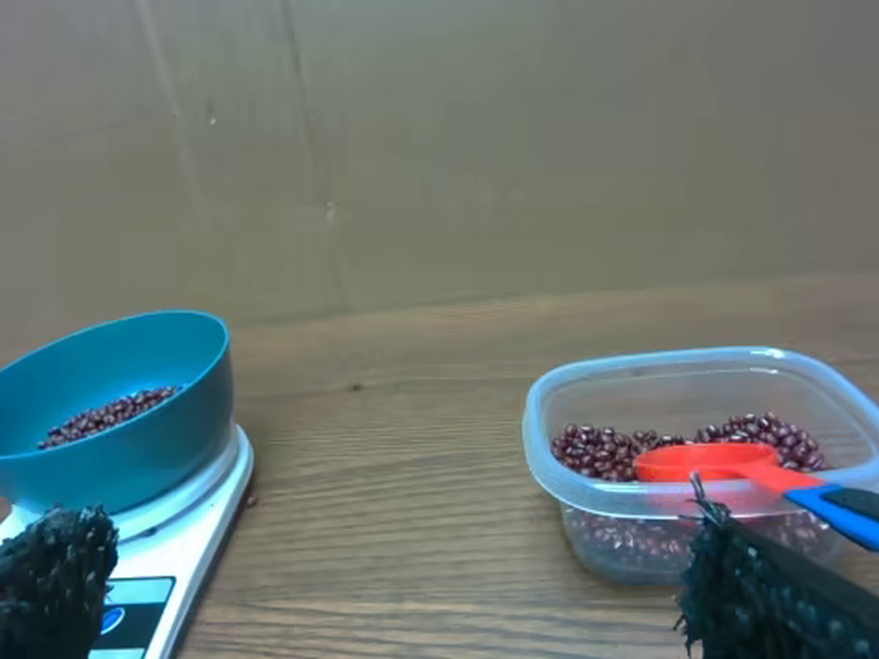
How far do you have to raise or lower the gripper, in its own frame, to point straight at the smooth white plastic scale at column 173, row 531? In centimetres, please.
Down 18.1 centimetres.
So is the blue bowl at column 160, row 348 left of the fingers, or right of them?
Left.
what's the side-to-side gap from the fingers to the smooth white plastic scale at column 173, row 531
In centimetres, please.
Left 13.7 centimetres.
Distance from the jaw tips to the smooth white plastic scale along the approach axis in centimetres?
19.1 centimetres.
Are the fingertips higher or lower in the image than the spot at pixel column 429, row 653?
Higher.
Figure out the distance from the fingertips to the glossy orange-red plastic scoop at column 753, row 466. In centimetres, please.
21.7 centimetres.
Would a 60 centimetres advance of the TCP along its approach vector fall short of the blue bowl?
Nope.
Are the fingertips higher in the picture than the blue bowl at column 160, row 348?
Nope.
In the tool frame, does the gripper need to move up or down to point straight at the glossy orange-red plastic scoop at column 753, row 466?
Down.
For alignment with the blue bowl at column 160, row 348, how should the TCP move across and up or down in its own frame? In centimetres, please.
Left 18.7 centimetres, down 13.1 centimetres.
